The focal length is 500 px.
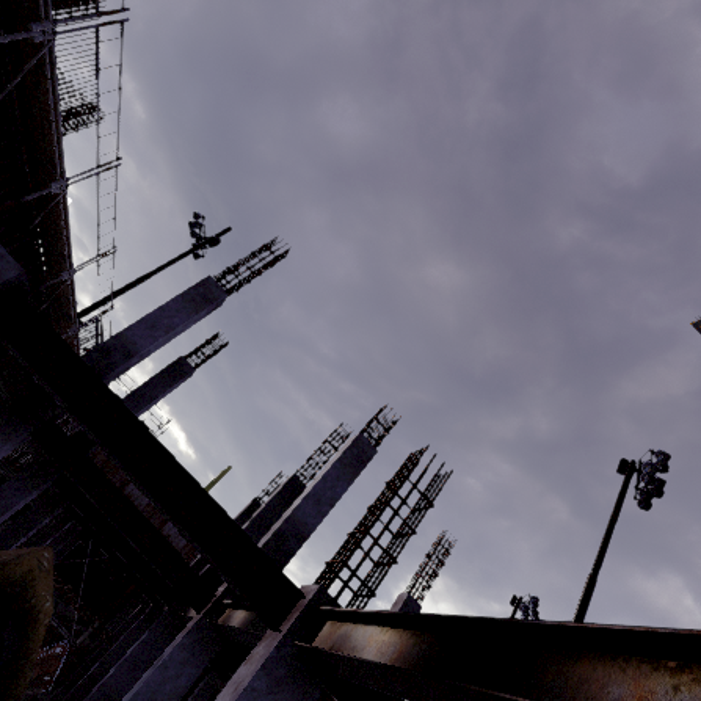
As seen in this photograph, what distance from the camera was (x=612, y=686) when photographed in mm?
2162

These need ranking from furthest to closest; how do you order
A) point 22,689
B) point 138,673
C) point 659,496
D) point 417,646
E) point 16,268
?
point 659,496
point 138,673
point 22,689
point 16,268
point 417,646

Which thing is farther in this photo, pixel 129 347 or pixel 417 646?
pixel 129 347

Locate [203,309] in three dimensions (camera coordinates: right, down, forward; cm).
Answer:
(-320, -98, 1134)

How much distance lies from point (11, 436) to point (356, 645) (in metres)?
7.62

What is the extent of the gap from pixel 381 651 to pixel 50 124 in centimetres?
1120

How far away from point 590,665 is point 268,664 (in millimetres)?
3473

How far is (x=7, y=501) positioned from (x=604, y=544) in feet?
62.2

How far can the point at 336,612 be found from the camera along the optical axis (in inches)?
193

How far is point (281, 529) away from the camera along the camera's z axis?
10.3 m

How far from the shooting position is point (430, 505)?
20.3 feet

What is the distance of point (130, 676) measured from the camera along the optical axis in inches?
506

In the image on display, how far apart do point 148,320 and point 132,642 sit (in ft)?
39.0

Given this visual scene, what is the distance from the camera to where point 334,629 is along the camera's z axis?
497 centimetres

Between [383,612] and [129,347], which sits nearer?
[383,612]

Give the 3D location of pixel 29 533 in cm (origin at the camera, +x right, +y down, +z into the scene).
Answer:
(-1003, 563, 1733)

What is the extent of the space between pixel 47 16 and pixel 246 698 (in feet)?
32.5

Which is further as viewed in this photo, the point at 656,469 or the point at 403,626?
the point at 656,469

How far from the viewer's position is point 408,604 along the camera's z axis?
52.0ft

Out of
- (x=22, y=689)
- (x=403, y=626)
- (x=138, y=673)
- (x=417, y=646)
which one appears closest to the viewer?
(x=417, y=646)

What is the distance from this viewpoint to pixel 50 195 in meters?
12.6

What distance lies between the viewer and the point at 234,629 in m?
7.46

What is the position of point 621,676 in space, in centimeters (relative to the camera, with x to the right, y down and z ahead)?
(114, 133, 216)
